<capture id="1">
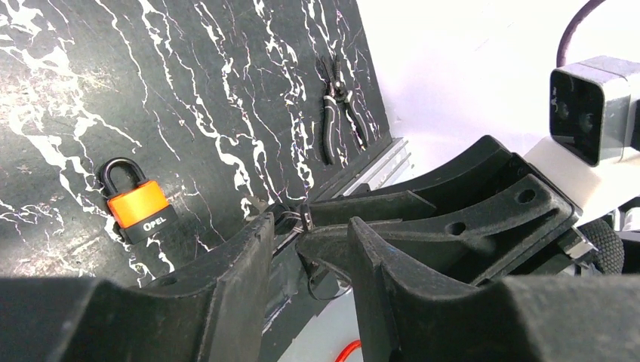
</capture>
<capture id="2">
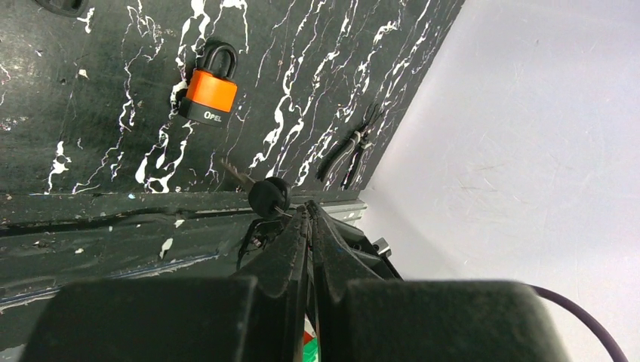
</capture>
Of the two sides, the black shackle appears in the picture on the left.
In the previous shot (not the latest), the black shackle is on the left.
